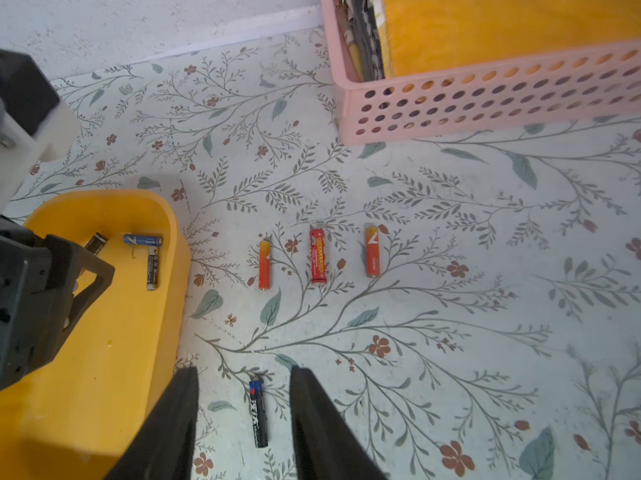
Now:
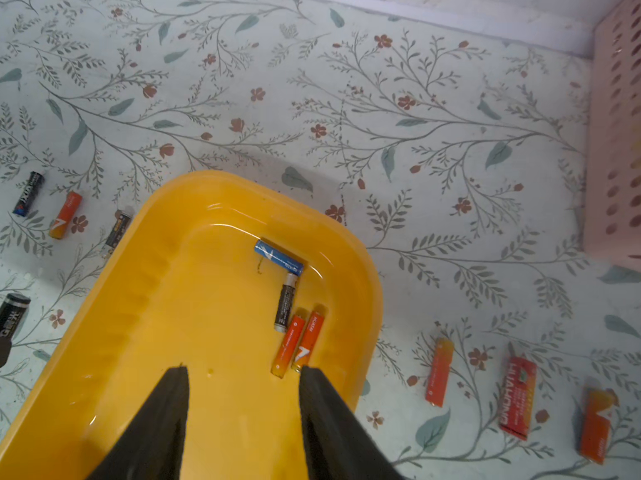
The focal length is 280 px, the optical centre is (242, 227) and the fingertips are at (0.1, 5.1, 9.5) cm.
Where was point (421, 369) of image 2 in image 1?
[255, 270]
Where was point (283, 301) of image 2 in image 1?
[149, 267]
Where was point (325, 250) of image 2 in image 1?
[160, 217]
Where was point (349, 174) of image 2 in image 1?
[182, 164]
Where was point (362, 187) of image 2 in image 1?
[193, 168]
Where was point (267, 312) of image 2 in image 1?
[142, 279]
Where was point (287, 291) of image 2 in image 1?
[151, 259]
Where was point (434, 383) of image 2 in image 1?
[260, 274]
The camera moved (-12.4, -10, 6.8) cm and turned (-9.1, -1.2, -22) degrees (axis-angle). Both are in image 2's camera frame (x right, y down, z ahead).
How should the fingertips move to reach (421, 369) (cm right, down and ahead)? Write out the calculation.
Match in image 1: (255, 270)
Lens distortion: small
With the camera's turn undone = (255, 270) rotated by (9.1, 1.2, 22) degrees = (252, 229)
Disparity in x = 252 − 421 = -169 px
Pixels from centre = 252 − 242 = 10 px
Depth = (focal length × move right − pixels from centre × move ahead) / disparity = (280 × (-12.4) − 10 × 6.8) / (-169) = (-3472 − 68) / (-169) = -3540 / (-169) = 20.9 cm
Right of the camera ≈ 13.4 cm
Down from the camera ≈ 10.0 cm
Offset = (right, down, depth) − fingertips = (13.4, 10.0, 20.9) − (0.1, 5.1, 9.5) = (13.3, 4.9, 11.4) cm
Between the fingers? no
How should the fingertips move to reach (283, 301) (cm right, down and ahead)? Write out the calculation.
Match in image 1: (149, 267)
Lens distortion: small
With the camera's turn undone = (149, 267) rotated by (9.1, 1.2, 22) degrees = (156, 187)
Disparity in x = 156 − 283 = -127 px
Pixels from centre = 156 − 242 = -86 px
Depth = (focal length × move right − pixels from centre × move ahead) / disparity = (280 × (-12.4) − (-86) × 6.8) / (-127) = (-3472 − (-584.8)) / (-127) = -2887.2 / (-127) = 22.7 cm
Right of the camera ≈ 3.3 cm
Down from the camera ≈ 5.7 cm
Offset = (right, down, depth) − fingertips = (3.3, 5.7, 22.7) − (0.1, 5.1, 9.5) = (3.2, 0.6, 13.2) cm
Between the fingers? no
